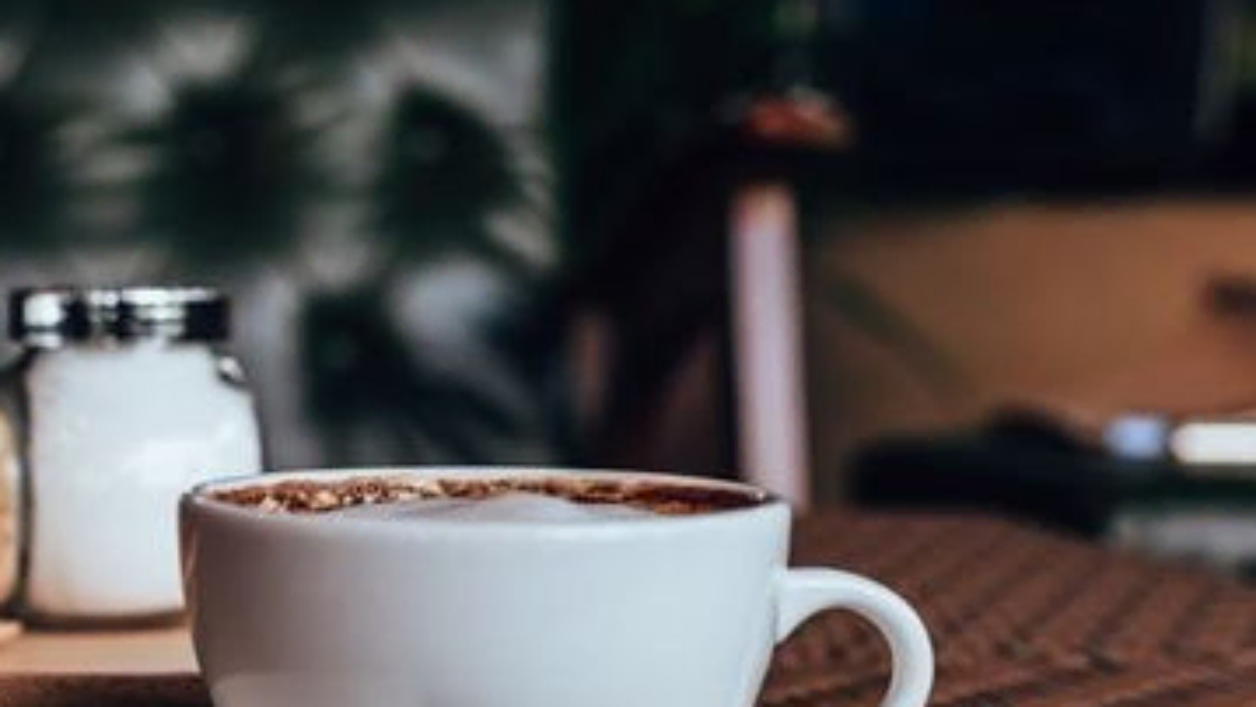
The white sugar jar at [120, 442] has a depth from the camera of 32 inches.
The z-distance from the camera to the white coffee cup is 22 inches.
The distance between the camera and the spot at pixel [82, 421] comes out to 32 inches.
